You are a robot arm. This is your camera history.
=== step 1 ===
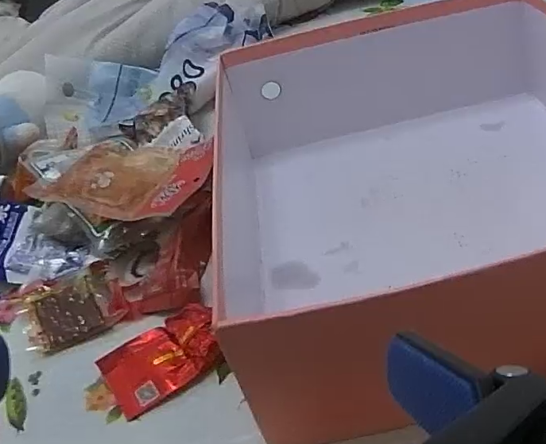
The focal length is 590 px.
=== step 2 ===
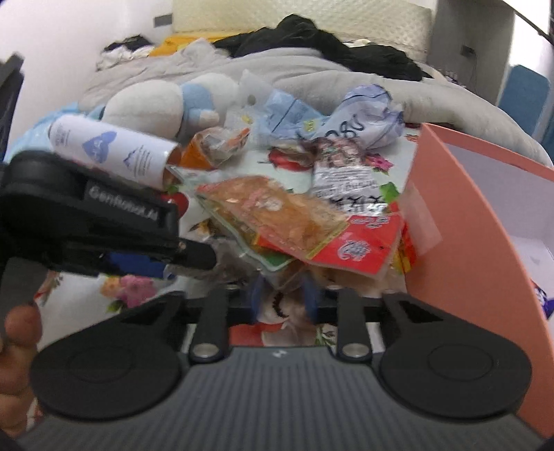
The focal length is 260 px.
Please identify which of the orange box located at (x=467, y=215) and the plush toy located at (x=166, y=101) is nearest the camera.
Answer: The orange box is nearer the lens.
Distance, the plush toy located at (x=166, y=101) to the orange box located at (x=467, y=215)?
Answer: The distance is about 0.356 metres.
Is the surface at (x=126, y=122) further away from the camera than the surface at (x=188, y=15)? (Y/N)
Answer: N
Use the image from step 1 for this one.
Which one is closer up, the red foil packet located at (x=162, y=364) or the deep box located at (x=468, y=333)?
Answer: Looks like the deep box.
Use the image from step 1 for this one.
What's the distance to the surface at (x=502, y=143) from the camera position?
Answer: 0.513 metres or so.
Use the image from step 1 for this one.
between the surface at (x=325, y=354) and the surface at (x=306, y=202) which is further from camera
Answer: Probably the surface at (x=306, y=202).
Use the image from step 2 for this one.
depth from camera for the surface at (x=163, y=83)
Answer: 0.311 metres or so.
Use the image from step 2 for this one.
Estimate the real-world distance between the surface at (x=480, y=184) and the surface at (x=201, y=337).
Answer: It's about 0.307 metres.
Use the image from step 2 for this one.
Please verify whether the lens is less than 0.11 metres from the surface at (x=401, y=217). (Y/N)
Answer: N
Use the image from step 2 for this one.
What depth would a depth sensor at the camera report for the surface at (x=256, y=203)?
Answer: Somewhere near 0.204 metres.
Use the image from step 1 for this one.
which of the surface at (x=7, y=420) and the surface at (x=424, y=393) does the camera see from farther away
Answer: The surface at (x=7, y=420) is further away.
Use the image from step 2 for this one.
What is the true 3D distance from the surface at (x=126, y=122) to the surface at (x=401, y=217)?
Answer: ~0.337 metres
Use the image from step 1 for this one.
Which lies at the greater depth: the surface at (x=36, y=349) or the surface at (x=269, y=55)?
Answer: The surface at (x=269, y=55) is deeper.
